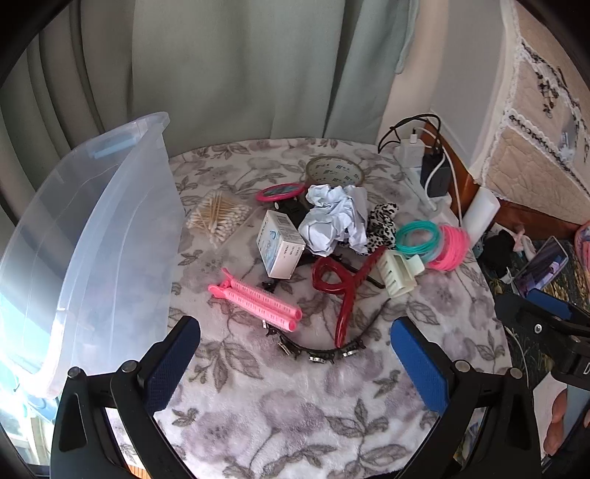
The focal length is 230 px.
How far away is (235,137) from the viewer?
400 millimetres

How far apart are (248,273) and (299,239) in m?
0.08

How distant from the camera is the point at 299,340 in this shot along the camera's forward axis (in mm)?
216

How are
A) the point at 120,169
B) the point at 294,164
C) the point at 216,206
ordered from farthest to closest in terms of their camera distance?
the point at 294,164, the point at 216,206, the point at 120,169

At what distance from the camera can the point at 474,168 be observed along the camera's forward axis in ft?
0.85

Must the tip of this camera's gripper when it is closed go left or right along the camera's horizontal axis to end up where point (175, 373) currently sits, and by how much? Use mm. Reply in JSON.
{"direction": "left", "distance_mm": 49}

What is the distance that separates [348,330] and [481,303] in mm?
209

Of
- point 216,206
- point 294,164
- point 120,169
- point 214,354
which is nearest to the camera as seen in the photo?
point 120,169

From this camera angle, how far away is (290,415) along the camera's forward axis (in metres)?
0.17

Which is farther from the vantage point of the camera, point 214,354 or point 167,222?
point 167,222

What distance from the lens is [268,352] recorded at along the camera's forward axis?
20.9cm

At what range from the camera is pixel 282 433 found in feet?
0.53

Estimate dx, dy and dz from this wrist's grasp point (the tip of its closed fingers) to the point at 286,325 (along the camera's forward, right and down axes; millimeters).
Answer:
(56, -6, 26)

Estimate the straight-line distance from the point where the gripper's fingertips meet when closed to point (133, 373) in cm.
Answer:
9.3

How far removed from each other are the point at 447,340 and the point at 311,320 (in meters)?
0.17

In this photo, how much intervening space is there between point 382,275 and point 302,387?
155mm

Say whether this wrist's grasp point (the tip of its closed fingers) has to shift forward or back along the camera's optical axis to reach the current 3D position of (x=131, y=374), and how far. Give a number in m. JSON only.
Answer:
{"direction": "back", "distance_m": 0.074}

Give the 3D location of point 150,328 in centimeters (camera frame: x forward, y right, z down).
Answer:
(18.6, -14.4, 7.6)

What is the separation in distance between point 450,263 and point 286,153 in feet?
1.11

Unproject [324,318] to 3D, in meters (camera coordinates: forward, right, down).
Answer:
(0.230, 0.032, 0.068)

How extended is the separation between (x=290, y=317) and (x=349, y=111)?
0.39m

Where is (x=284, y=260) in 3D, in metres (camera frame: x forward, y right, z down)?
(0.220, -0.009, 0.007)

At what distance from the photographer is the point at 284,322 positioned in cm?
18.7

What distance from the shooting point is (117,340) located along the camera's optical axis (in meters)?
0.12

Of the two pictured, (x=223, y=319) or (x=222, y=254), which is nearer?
(x=223, y=319)

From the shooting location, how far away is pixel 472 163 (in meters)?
0.26

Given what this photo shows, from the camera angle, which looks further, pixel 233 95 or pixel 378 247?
pixel 233 95
